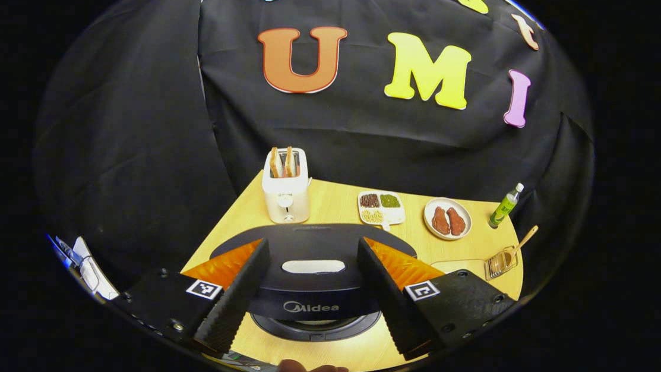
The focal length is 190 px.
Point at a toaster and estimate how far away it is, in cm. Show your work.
Pixel: (286, 189)
Edges: (262, 185), (308, 185)
Span in pixels = 308 - 262 = 46 px
Actual span ≈ 11.5 cm
Depth = focal length * actual span / span in pixels = 190 * 11.5 / 46 = 47.5 cm
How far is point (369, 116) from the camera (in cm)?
64.6
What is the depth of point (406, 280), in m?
0.079
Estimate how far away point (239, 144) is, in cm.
81.0
